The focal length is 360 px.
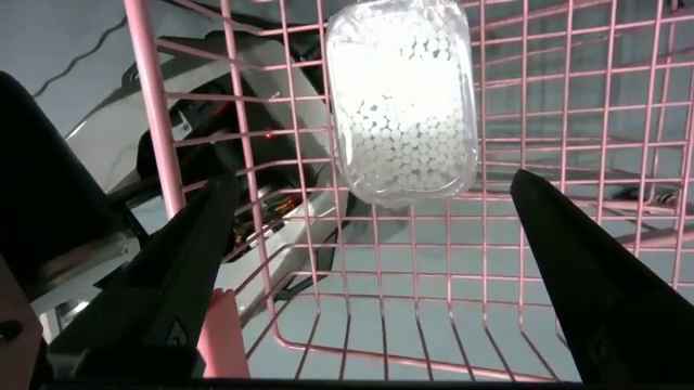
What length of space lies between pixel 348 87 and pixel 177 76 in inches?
26.66

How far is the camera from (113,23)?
997mm

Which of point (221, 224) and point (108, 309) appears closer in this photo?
point (108, 309)

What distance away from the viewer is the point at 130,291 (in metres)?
0.077

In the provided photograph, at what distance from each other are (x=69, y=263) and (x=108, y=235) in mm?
36

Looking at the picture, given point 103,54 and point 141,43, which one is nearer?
point 141,43

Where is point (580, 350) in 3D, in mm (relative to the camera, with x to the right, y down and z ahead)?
(59, 38, 87)

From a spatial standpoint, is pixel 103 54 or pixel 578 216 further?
pixel 103 54

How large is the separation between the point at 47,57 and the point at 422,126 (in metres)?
1.376

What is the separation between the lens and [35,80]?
3.670ft

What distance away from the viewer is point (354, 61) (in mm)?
157

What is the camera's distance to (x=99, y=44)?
1.030 meters

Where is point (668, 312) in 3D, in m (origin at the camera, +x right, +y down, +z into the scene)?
(0.066, 0.023, 0.071)

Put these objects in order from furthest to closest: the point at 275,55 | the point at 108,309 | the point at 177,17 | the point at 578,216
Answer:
the point at 177,17 > the point at 275,55 > the point at 578,216 > the point at 108,309

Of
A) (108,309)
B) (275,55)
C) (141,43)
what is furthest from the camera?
(275,55)

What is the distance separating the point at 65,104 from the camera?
1.113 meters

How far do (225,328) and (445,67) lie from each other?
6.40 inches

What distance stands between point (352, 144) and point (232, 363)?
0.128 metres

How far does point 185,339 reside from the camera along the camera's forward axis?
8.8 cm

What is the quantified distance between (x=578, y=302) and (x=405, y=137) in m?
0.094

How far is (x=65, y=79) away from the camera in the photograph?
1090 mm

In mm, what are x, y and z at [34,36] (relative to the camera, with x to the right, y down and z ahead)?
(-929, -495, 1083)

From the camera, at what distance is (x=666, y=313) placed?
0.233 feet
